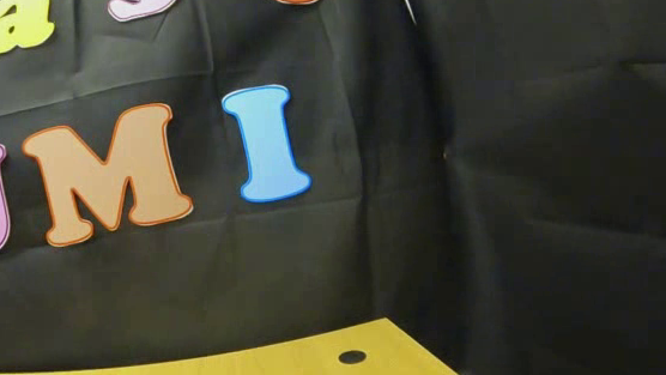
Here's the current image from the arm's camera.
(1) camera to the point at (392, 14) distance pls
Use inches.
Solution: Depth: 42.3 in.
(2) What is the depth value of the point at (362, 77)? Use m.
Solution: Depth: 0.995 m.
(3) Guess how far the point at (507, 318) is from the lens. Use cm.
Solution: Depth: 90.0 cm.
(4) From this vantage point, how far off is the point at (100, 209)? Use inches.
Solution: Maybe 29.5 in.
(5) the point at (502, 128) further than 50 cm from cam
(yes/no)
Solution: yes
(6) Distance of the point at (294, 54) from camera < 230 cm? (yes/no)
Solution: yes
